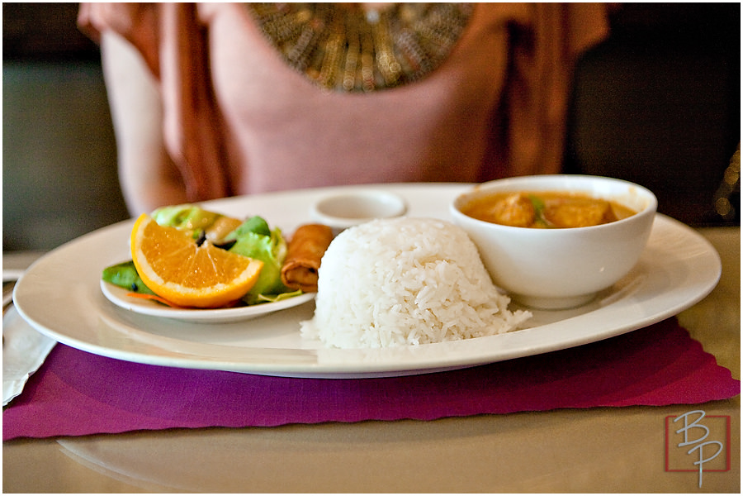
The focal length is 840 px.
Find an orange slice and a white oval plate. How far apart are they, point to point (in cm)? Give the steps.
Orange slice: at (189, 266), depth ≈ 44.7 cm
White oval plate: at (276, 333), depth ≈ 44.1 cm
Difference in the image plane ≈ 5.9 cm
Depth difference = 44.7 − 44.1 = 0.6 cm
Straight-line distance = √(difference in the image plane² + depth difference²) = √(5.9² + 0.6²) = 5.9 cm
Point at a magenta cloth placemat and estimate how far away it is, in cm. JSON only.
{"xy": [423, 398], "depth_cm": 39.1}
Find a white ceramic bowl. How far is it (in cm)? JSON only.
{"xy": [560, 249], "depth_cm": 42.4}
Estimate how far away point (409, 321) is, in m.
0.406
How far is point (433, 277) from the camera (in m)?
0.416
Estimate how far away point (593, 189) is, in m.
0.500
